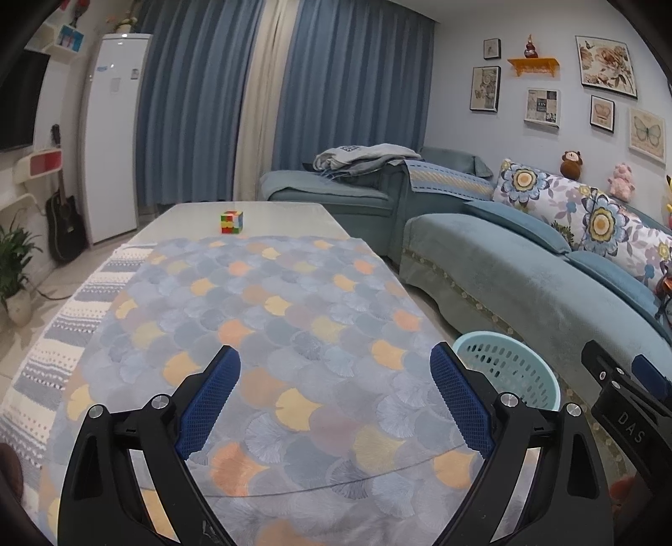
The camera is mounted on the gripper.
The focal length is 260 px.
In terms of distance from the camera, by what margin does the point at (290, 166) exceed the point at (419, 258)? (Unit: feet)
3.0 ft
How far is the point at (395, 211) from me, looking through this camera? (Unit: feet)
4.7 ft
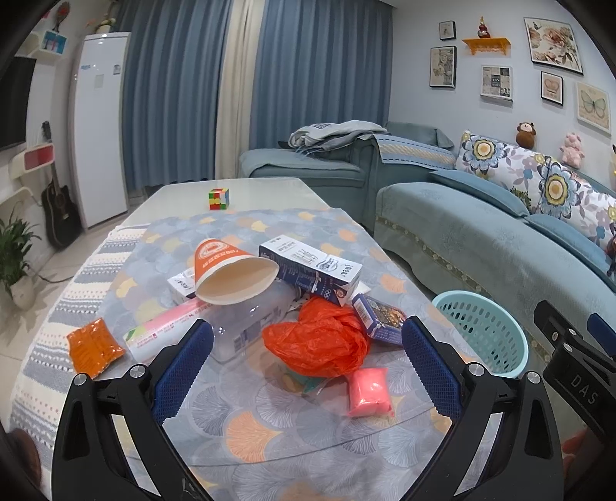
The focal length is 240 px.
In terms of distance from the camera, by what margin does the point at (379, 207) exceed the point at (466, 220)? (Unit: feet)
1.7 ft
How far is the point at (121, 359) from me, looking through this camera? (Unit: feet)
0.7 ft
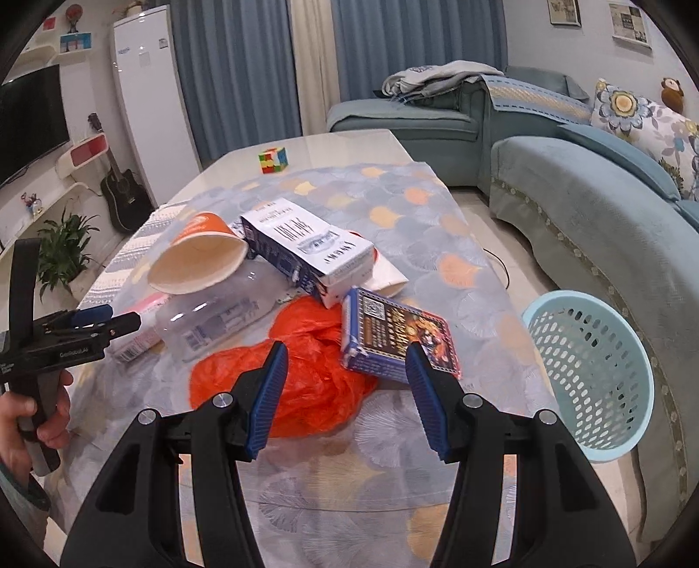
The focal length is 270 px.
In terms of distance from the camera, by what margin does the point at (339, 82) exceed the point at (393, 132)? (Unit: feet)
2.1 ft
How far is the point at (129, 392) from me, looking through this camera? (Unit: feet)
0.6 ft
